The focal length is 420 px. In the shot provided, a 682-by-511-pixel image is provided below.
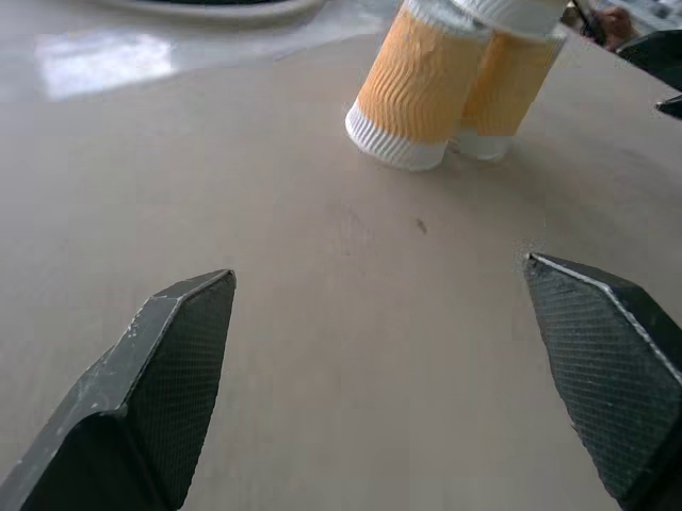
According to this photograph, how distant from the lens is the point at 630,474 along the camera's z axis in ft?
0.213

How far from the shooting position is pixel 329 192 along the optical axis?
23.7 cm

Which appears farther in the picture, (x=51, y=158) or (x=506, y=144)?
(x=506, y=144)

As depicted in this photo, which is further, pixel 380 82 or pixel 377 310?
pixel 380 82

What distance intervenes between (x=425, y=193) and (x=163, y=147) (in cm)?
15.4

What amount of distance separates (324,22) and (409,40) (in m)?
0.226

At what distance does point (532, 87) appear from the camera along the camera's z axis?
0.902ft

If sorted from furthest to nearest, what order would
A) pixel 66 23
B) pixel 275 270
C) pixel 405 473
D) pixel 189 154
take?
pixel 66 23 > pixel 189 154 > pixel 275 270 > pixel 405 473

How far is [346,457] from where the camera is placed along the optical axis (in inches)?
5.56

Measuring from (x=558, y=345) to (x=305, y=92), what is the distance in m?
0.270

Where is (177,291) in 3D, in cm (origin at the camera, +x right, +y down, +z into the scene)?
(-3.2, 0.7, 8.1)

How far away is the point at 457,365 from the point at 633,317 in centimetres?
12.1

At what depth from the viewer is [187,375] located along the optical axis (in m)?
0.074

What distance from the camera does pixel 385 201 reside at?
24.6 centimetres

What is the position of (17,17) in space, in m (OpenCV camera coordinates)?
(-0.201, -0.148, 0.257)

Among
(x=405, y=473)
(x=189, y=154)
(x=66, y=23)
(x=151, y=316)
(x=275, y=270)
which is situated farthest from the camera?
(x=66, y=23)

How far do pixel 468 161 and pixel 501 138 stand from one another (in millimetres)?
28

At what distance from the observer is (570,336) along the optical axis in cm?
8.4

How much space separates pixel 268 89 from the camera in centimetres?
29.4

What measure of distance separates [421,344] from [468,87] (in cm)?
15.1

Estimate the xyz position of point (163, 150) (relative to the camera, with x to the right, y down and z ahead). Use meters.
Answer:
(-0.093, -0.055, 0.218)

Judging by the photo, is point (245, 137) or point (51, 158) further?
point (245, 137)

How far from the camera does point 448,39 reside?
0.214m
